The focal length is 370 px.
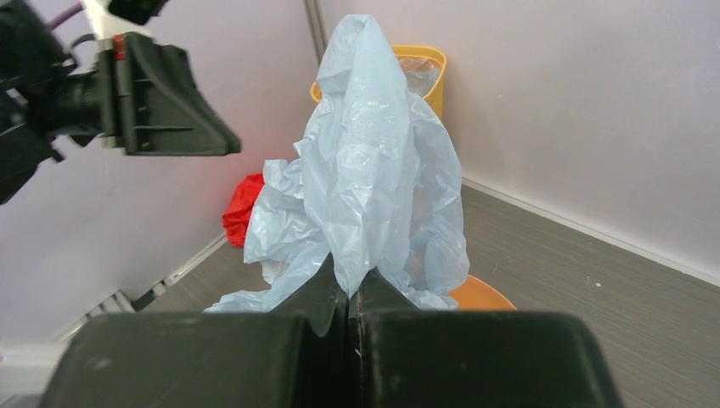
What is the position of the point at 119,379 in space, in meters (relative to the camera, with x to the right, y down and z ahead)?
(-0.020, 0.014, 0.030)

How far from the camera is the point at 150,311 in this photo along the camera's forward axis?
787 mm

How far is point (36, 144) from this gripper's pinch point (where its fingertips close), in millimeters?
329

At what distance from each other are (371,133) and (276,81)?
87.4 cm

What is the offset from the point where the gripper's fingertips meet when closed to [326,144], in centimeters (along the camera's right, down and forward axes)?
(-1.0, -4.8, 1.9)

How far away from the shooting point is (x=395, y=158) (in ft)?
0.37

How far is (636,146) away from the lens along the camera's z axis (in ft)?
1.99

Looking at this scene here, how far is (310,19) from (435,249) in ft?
3.00

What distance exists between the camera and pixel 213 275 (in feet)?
2.70

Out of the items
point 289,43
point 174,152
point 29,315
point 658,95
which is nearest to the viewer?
point 174,152

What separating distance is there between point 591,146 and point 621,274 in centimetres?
24.3

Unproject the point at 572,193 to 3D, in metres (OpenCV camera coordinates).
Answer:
(0.441, -0.031, 0.741)

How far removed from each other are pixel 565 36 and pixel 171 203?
0.84 m

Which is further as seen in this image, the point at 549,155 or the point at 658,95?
the point at 549,155

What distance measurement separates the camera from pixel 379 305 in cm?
8.5

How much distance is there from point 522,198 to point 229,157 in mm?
700

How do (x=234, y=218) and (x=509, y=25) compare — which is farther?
(x=234, y=218)

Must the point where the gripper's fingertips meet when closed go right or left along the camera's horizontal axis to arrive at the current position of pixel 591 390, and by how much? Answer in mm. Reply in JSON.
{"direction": "right", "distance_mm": 22}

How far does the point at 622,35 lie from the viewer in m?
0.53

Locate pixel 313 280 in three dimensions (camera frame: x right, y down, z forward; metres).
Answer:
(-0.012, 0.020, 0.103)

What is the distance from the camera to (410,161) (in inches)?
4.66

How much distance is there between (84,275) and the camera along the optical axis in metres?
0.76

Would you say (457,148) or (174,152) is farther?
(457,148)

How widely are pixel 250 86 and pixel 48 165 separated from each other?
1.407 ft

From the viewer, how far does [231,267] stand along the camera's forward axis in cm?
83.4

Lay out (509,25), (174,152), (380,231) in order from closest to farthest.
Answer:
(380,231)
(174,152)
(509,25)

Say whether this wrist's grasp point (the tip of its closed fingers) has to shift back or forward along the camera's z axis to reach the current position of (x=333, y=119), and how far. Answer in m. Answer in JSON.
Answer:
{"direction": "forward", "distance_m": 0.021}
